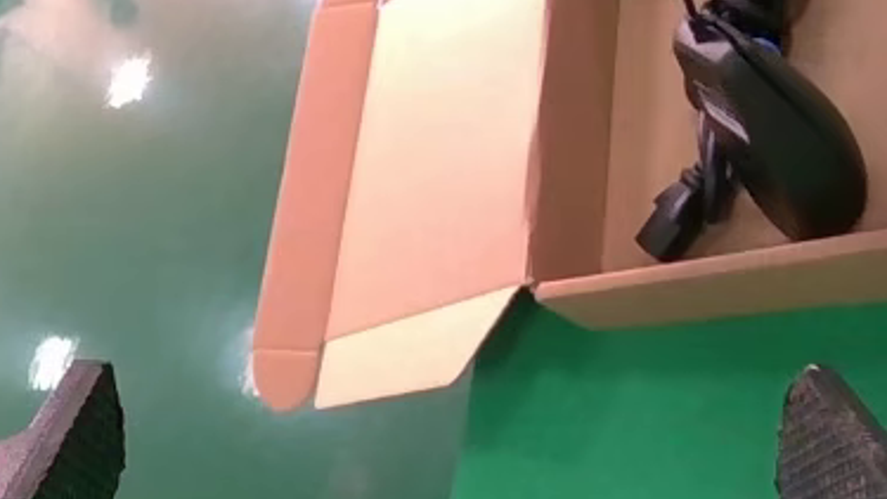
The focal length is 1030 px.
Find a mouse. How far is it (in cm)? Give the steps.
Pixel: (786, 131)
Edges: (723, 155), (819, 91)
Apparent span = sqrt((819 - 723)^2 + (155 - 91)^2) = 115 px
Real span: about 4.5 cm
Distance = focal length * real span / apparent span = 1030 * 4.5 / 115 = 40.3 cm
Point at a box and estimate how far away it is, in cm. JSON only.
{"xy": [493, 112], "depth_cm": 55.4}
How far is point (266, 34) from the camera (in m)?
1.909
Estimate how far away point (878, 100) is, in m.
0.432
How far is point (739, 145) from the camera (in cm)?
41.9
